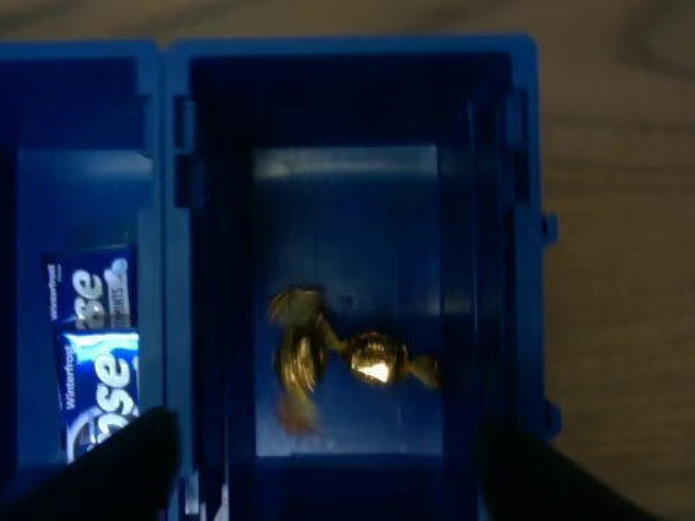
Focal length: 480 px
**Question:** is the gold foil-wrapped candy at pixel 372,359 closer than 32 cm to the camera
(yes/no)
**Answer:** yes

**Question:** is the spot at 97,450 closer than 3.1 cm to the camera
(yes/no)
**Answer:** no

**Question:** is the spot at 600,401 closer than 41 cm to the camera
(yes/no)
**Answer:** yes

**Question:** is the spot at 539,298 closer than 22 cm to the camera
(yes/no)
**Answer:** yes

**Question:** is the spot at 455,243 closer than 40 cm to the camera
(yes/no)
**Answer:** yes

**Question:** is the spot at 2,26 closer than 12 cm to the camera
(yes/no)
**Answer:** no

